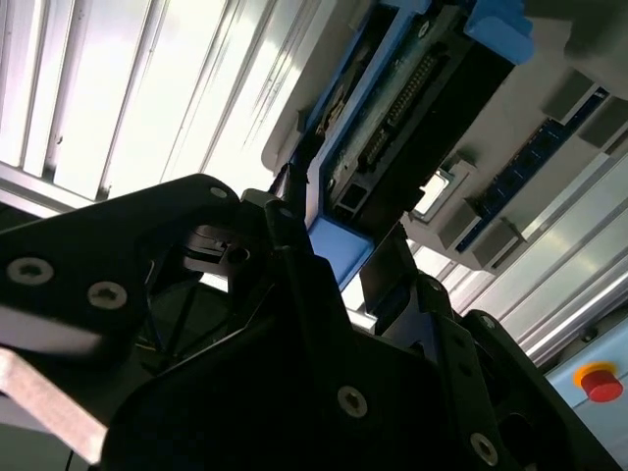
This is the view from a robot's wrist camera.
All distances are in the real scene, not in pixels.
As the crow flies, pixel <278, 53> to pixel <415, 115> is 16.9 cm.
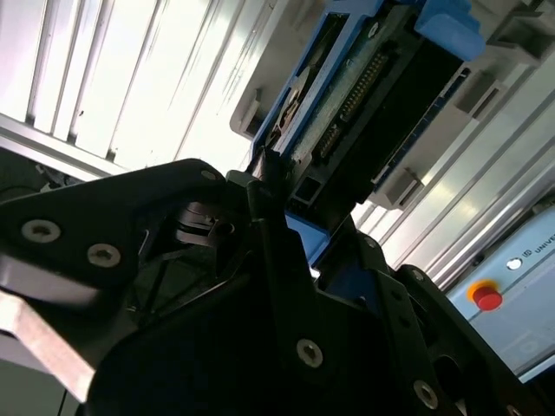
As the crow flies, pixel <60, 30> to pixel <488, 276> is 51.6 cm.
